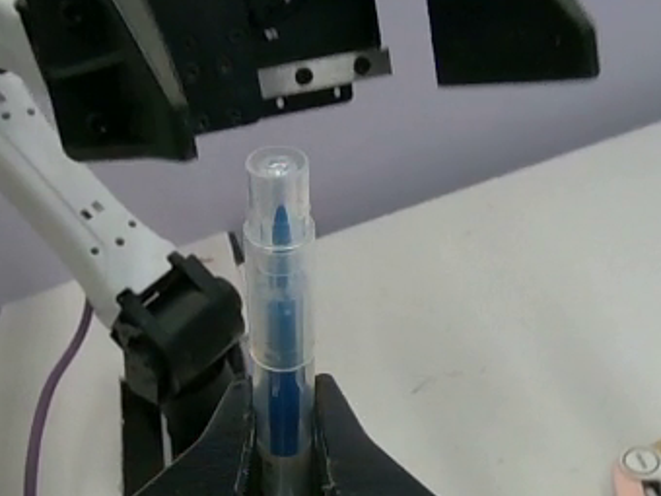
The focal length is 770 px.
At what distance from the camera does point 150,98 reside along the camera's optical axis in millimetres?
160

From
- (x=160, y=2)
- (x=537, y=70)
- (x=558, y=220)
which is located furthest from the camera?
(x=558, y=220)

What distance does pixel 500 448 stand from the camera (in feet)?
1.746

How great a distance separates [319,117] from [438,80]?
1.888ft

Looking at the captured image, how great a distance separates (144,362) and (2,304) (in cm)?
39.6

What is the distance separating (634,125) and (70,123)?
825 millimetres

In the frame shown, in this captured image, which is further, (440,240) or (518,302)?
(440,240)

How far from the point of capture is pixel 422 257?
0.743m

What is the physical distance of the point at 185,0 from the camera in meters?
0.222

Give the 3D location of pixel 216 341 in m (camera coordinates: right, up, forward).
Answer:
(-0.080, -0.066, 0.532)

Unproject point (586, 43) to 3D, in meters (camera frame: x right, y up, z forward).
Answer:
(0.057, 0.046, 0.175)

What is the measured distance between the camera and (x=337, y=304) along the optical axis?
2.344 ft

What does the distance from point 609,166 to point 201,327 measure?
0.486m

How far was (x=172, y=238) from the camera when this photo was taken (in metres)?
0.841

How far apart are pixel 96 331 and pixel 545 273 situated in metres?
0.437

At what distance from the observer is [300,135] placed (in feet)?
2.669

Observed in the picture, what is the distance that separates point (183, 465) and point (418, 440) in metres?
0.481

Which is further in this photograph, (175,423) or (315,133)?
(315,133)

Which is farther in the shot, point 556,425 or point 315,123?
point 315,123

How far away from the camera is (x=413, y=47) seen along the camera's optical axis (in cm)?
79.4

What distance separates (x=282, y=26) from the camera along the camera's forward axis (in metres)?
0.235

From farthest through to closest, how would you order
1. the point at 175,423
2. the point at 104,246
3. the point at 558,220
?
1. the point at 558,220
2. the point at 175,423
3. the point at 104,246

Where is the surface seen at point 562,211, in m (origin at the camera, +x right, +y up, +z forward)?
(0.223, 0.035, 0.751)
